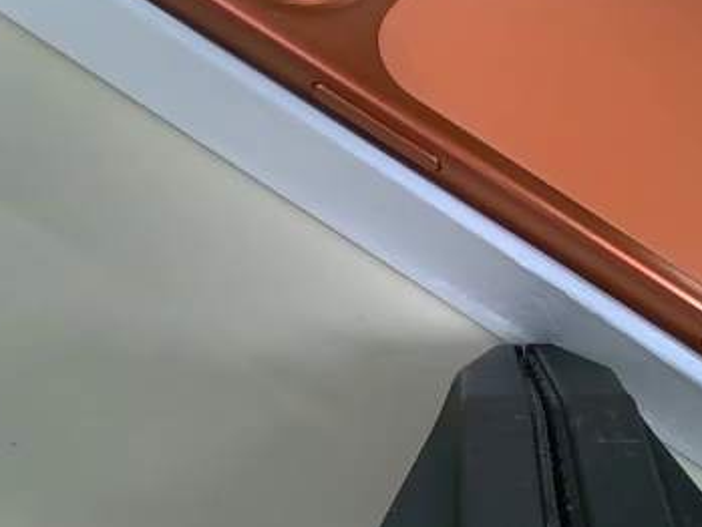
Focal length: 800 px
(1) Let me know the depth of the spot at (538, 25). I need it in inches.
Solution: 3.6 inches
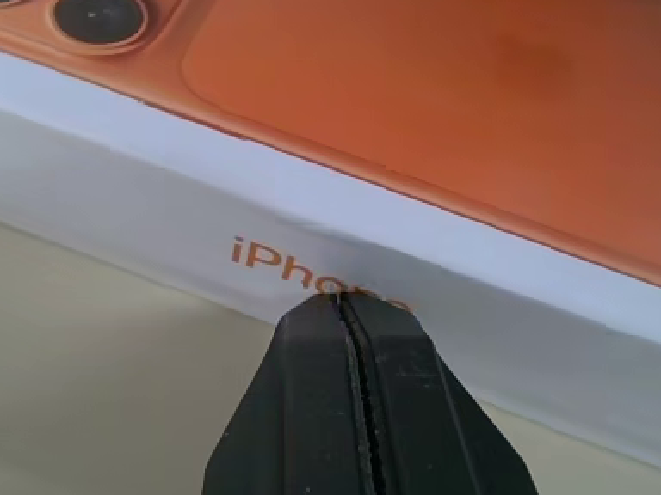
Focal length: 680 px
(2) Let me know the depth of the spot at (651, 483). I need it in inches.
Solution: 4.6 inches
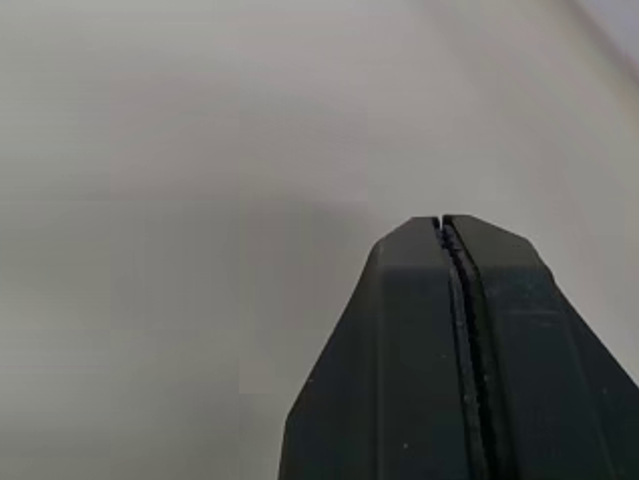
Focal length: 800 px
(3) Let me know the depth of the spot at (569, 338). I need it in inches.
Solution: 2.7 inches
